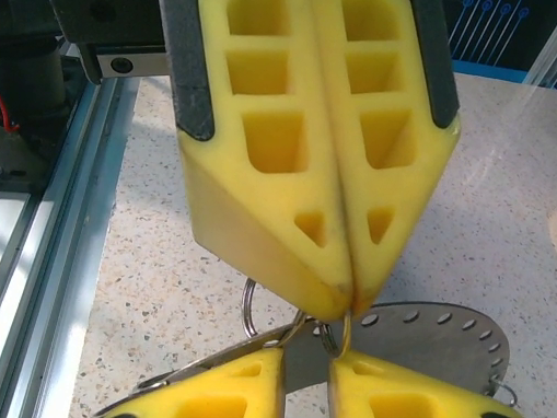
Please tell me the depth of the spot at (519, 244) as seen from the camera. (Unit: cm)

39.1 cm

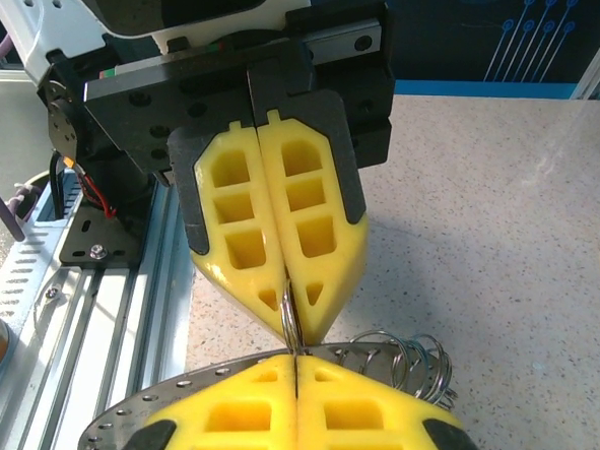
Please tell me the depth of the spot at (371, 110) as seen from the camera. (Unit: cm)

15.3 cm

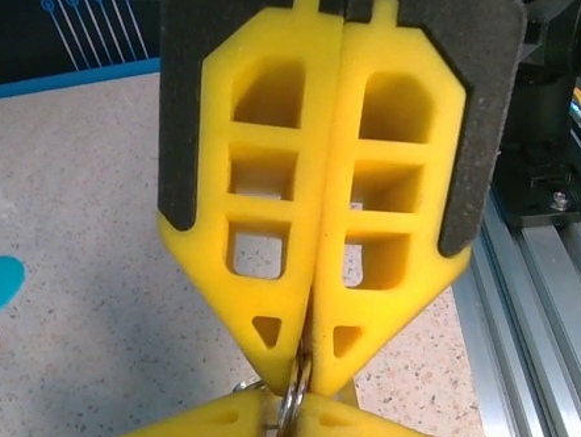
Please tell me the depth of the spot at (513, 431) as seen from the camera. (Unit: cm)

25.9 cm

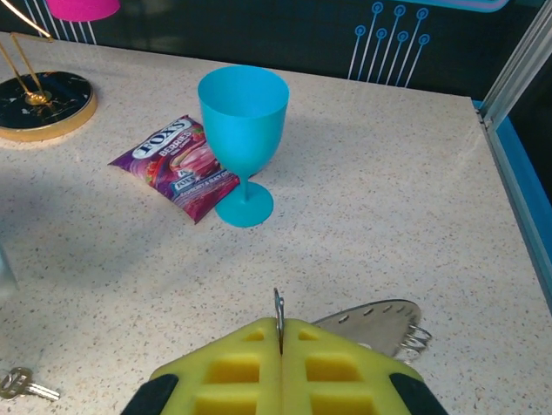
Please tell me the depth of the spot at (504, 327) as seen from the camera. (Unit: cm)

35.8 cm

